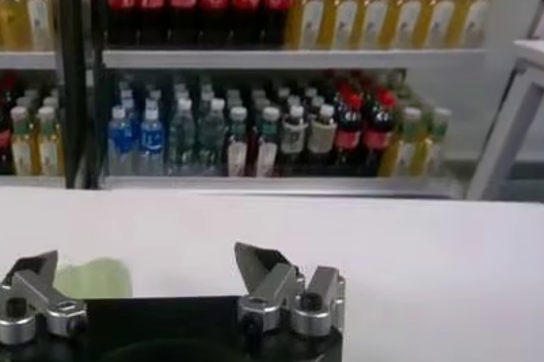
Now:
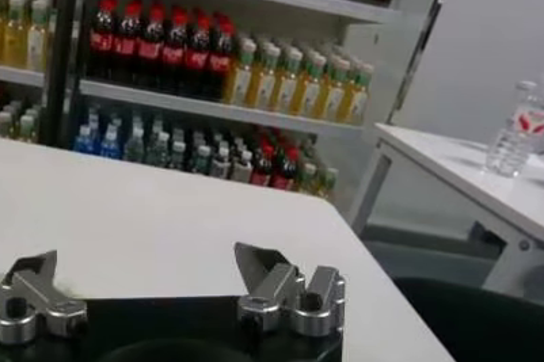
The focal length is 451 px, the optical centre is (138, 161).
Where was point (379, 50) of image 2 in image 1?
out of view
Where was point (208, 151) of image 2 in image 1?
[276, 113]
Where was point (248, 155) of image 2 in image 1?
[329, 110]
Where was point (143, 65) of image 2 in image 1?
[178, 18]
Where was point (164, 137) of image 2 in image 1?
[218, 105]
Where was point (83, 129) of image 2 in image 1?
[116, 111]
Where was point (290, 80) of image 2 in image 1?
[378, 3]
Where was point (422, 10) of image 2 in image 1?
out of view
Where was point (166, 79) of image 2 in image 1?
[211, 30]
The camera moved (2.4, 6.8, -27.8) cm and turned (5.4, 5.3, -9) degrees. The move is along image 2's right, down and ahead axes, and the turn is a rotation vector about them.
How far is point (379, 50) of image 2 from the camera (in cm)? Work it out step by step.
Same point in image 1: out of view, so can't triangulate
Depth ≈ 138.5 cm
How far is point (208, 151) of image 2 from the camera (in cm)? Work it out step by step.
Same point in image 1: (276, 113)
Lens distortion: small
Without the rotation = (276, 113) rotated by (-5.4, -5.3, 9) degrees = (234, 174)
Parallax in x = 234 - 208 = 26 px
Pixels from centre = 234 - 138 = 96 px
Depth = (focal length · move right - pixels from centre · move ahead) / parallax = (451 · 2.4 - 96 · (-27.8)) / 26 = (1082.4 - (-2668.8)) / 26 = 3751.2 / 26 = 144.3 cm
